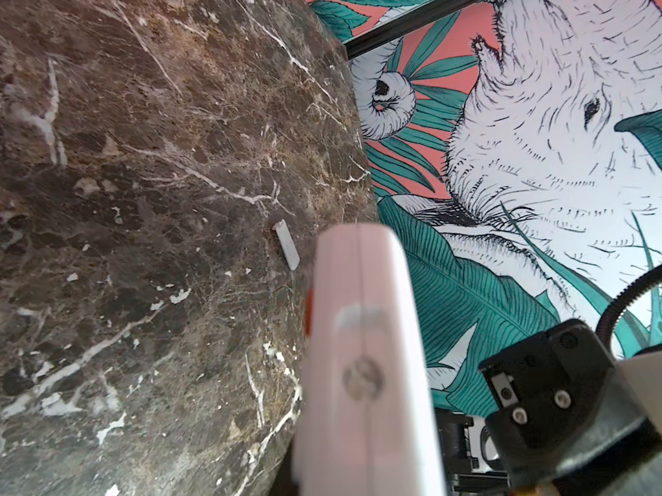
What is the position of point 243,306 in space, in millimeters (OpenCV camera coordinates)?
(-89, 54, 361)

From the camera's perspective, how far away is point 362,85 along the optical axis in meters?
0.861

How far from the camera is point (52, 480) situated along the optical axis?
0.691 ft

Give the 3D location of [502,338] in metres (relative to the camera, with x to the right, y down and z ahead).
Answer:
(0.390, 0.189, 0.753)

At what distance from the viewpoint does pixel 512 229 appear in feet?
2.378

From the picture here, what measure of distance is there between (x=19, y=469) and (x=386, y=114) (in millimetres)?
828

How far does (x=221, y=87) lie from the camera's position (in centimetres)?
38.5

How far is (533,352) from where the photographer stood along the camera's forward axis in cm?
18.0

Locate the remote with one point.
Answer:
[364,378]

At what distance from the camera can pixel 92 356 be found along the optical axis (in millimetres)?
236

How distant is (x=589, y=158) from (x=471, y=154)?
23.1cm

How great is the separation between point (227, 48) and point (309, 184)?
7.92 inches

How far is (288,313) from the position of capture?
1.394 ft

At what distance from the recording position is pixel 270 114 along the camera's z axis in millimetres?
460

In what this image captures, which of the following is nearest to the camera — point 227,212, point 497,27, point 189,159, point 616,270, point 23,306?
point 23,306

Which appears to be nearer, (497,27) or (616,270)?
(616,270)

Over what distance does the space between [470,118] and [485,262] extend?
0.313m

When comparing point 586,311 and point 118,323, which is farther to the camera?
point 586,311
